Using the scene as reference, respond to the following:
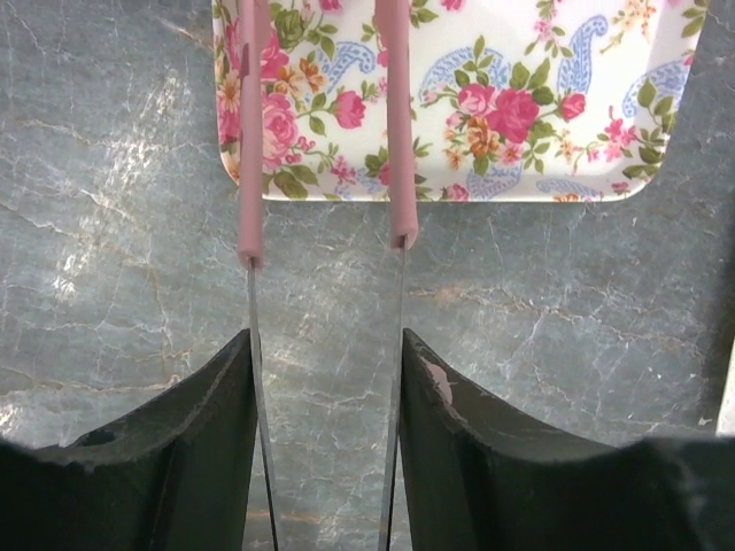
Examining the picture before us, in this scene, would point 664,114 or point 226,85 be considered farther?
point 664,114

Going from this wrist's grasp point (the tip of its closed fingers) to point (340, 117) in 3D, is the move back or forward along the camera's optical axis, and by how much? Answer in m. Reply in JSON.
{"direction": "forward", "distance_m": 0.071}

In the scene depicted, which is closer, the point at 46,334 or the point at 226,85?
the point at 226,85

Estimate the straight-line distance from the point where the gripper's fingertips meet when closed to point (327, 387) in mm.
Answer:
134

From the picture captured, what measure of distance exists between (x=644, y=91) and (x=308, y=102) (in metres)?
0.165

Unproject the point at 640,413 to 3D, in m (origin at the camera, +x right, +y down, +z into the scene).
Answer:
(0.182, 0.093, 0.345)

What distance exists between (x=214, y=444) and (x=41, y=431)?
221 mm

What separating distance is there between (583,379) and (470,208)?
144mm

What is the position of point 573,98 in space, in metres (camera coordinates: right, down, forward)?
(0.098, -0.085, 0.243)

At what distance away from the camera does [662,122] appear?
0.811 feet

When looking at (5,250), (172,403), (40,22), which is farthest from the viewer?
(5,250)

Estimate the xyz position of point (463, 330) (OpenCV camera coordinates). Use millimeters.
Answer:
(53, 31, 283)

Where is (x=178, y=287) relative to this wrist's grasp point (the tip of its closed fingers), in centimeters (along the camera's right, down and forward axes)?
(-7.8, -1.3, 8.4)

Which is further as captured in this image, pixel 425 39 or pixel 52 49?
pixel 425 39

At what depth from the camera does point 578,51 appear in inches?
9.25

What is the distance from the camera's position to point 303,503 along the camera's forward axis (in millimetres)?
303

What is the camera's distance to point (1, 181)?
0.646 feet

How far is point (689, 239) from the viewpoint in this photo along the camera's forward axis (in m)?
0.298

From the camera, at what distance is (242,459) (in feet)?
0.355

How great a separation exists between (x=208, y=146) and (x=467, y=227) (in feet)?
0.438

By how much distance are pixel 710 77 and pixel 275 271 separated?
0.787 ft

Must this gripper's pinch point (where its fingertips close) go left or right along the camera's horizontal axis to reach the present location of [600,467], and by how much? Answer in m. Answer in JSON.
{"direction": "right", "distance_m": 0.031}

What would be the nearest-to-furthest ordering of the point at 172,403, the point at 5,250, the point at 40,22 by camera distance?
the point at 172,403, the point at 40,22, the point at 5,250

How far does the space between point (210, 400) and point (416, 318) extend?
19.1 cm

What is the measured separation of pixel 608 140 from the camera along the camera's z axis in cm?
25.7

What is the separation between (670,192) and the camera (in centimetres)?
28.2

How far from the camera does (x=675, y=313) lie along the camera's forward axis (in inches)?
12.49
